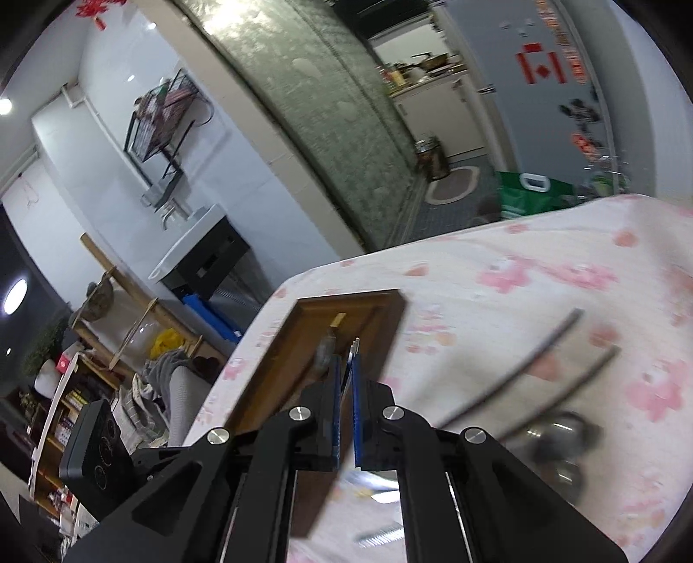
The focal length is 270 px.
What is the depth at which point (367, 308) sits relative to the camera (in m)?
0.326

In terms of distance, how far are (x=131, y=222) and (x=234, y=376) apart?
1194 mm

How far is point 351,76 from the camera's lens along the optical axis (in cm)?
131.2

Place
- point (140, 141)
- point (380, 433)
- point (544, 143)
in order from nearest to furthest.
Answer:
point (380, 433) → point (544, 143) → point (140, 141)

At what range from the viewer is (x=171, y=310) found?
46.09 inches

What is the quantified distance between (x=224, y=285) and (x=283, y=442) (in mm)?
1357

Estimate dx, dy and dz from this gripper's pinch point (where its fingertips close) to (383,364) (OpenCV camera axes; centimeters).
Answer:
(3.8, 3.7, 13.5)

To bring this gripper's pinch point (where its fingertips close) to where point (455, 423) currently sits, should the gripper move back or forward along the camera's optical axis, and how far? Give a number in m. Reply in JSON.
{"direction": "forward", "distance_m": 0.052}

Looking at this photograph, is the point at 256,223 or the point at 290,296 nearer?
the point at 290,296

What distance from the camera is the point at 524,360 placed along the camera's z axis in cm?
18.0

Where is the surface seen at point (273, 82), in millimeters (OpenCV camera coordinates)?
(-296, -870, 819)

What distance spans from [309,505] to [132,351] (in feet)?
4.911

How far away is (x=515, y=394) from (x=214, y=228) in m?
1.129

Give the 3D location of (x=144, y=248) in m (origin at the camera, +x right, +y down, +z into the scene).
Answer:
(-1.023, -0.224, 1.061)

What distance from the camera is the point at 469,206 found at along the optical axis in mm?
1363

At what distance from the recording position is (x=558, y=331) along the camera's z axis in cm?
17.3

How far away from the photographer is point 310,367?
0.311 meters

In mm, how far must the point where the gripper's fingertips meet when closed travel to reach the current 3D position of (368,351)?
128

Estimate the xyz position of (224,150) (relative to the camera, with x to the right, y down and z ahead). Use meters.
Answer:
(-0.414, -0.484, 0.750)

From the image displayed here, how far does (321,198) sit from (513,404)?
0.900 metres

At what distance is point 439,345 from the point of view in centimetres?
24.6

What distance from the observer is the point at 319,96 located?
1.040m

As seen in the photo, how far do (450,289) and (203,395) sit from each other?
81.4cm

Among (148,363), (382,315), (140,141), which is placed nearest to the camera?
(382,315)

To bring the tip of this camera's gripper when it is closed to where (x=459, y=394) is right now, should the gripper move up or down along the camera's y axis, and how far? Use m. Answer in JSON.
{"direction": "down", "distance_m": 0.050}

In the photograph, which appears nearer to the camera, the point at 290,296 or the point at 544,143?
the point at 290,296

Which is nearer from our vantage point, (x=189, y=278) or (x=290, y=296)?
(x=290, y=296)
